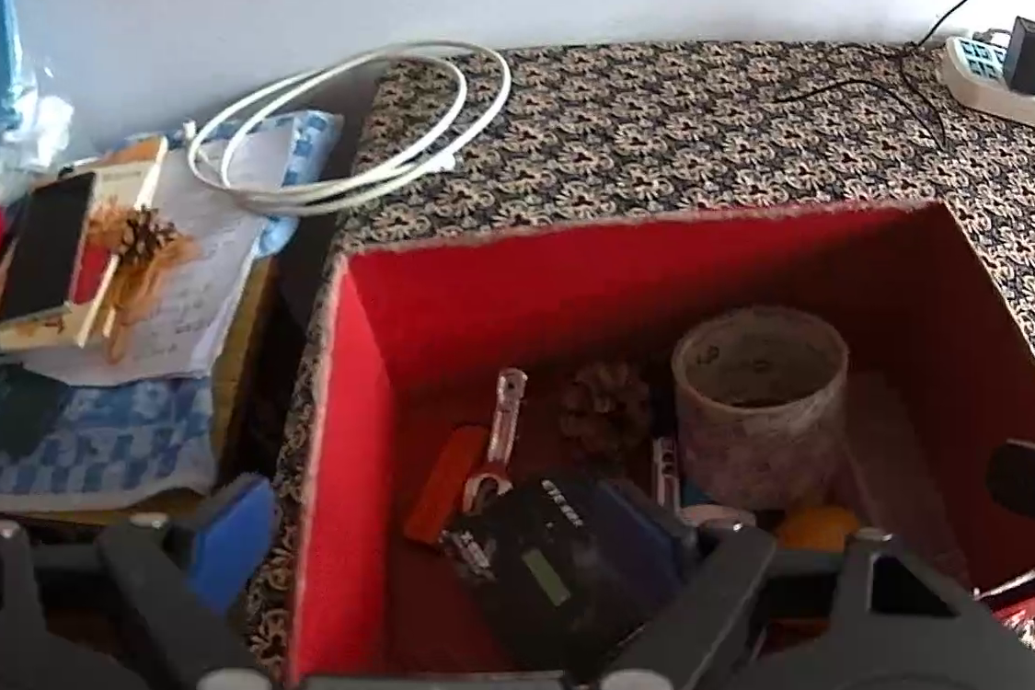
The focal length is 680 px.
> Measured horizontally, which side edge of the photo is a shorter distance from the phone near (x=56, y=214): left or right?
Left
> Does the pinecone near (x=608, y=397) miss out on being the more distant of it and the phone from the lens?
Yes
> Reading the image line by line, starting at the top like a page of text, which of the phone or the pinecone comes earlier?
The phone
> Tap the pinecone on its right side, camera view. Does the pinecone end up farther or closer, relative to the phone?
Closer
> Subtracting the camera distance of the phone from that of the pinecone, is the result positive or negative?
Negative
